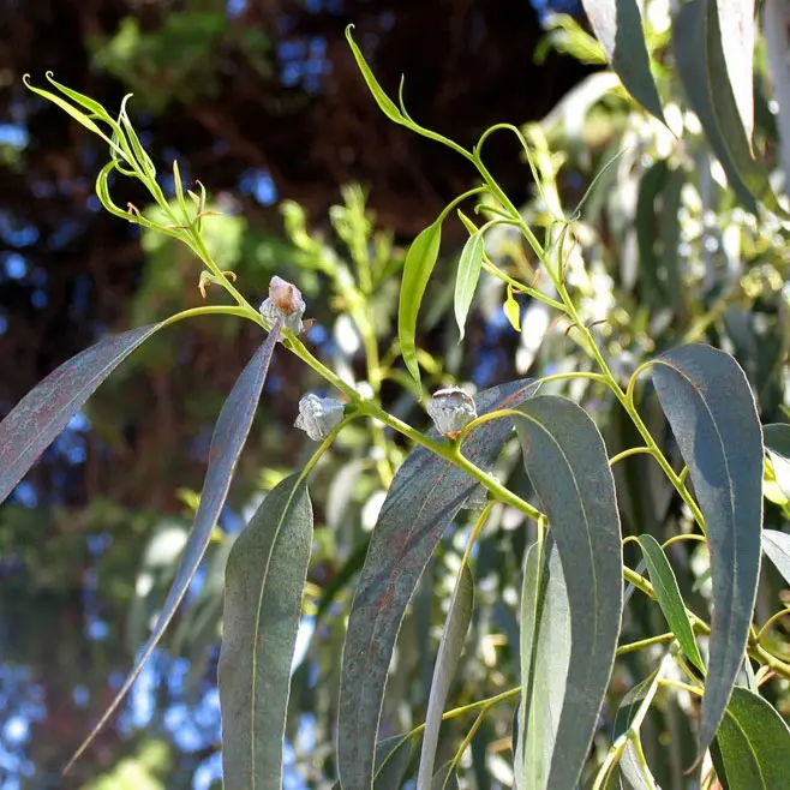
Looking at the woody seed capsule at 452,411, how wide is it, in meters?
0.018 m
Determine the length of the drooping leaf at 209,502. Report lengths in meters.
0.171 m
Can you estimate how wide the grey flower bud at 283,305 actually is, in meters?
0.016 m
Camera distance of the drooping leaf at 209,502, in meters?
0.622 m
